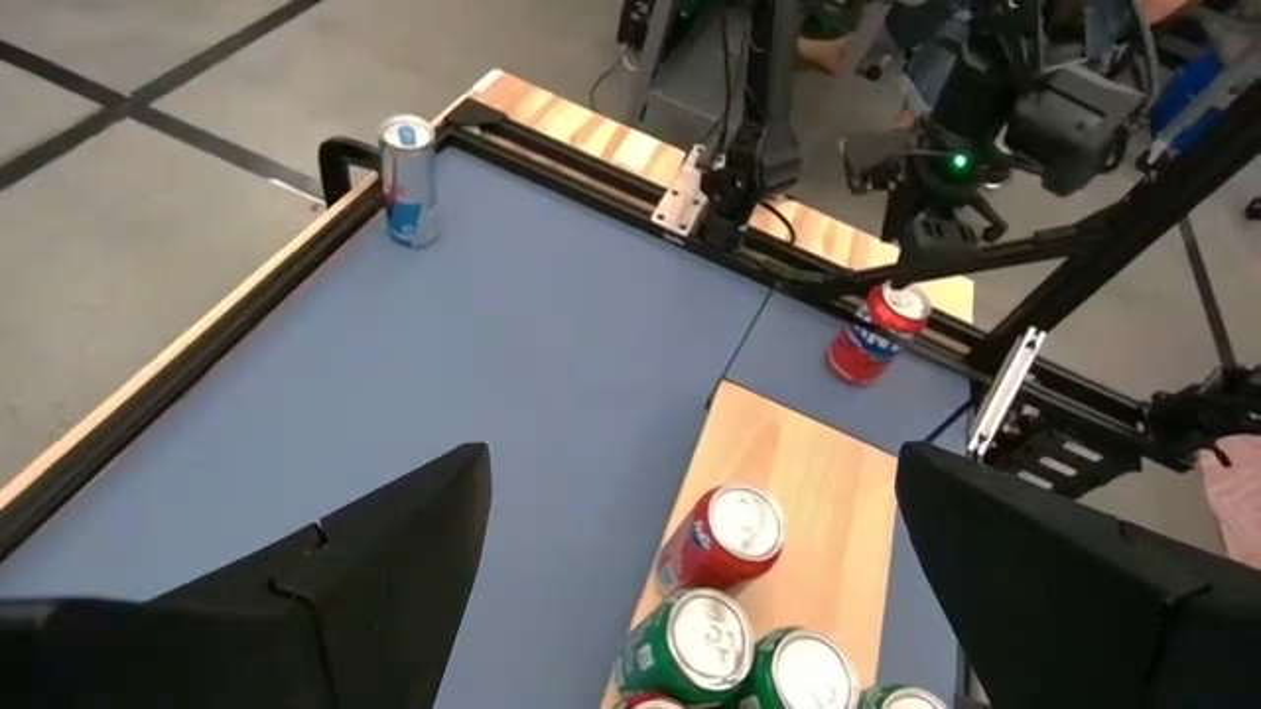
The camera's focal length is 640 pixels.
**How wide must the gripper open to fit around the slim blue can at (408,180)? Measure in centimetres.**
around 5.2 centimetres

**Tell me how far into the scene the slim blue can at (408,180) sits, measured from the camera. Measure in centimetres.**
around 65.0 centimetres

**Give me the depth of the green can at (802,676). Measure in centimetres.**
around 36.9 centimetres

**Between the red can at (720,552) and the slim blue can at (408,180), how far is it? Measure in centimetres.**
around 48.5 centimetres

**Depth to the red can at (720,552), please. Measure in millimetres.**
around 409 millimetres

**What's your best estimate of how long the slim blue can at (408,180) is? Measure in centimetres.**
around 13.9 centimetres

